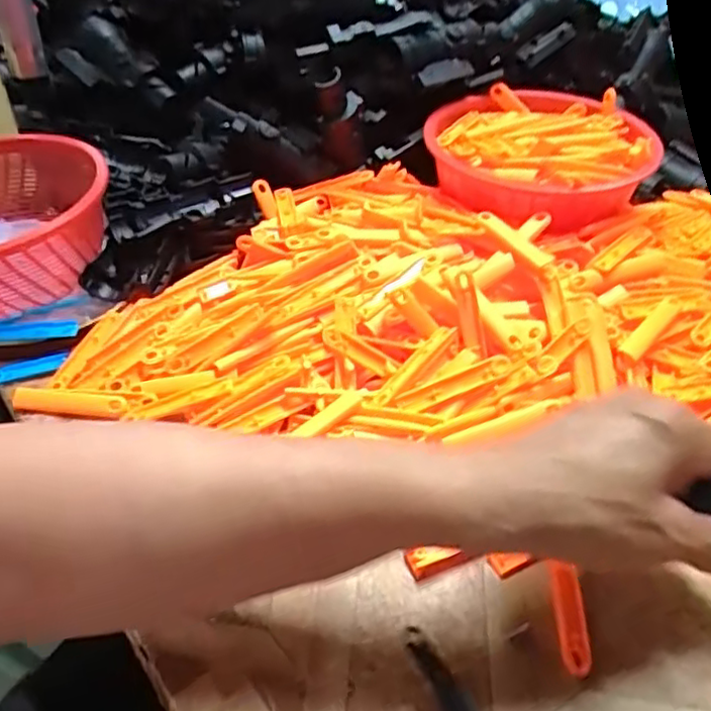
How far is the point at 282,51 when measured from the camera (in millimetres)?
555

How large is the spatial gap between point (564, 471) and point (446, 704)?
0.120 m

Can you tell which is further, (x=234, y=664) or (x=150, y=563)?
(x=234, y=664)

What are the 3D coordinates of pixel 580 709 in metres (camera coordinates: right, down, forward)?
(0.100, 0.157, 0.294)

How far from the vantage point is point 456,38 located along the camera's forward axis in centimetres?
58.3

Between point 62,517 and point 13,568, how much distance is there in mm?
29

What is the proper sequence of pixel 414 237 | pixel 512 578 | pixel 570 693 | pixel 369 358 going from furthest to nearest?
1. pixel 414 237
2. pixel 369 358
3. pixel 512 578
4. pixel 570 693

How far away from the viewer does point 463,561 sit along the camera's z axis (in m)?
0.351

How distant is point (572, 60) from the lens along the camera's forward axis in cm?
64.4

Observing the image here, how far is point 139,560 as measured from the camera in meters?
0.254

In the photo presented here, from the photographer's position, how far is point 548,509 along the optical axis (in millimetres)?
247

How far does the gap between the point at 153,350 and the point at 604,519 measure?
323 mm

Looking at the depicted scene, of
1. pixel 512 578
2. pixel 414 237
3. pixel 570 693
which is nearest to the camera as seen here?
pixel 570 693

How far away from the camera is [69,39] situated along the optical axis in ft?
2.124

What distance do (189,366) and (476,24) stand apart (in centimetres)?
41.3

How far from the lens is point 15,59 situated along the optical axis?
1.891 feet

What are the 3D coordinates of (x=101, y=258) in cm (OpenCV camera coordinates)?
(-19.6, -7.5, 51.0)

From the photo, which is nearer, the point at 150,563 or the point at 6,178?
the point at 150,563

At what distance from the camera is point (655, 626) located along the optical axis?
0.319 m

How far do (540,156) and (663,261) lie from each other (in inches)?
4.73

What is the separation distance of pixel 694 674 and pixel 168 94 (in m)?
0.565

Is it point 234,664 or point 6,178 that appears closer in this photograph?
point 234,664

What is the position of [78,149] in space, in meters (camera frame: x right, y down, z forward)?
(-0.227, -0.168, 0.541)
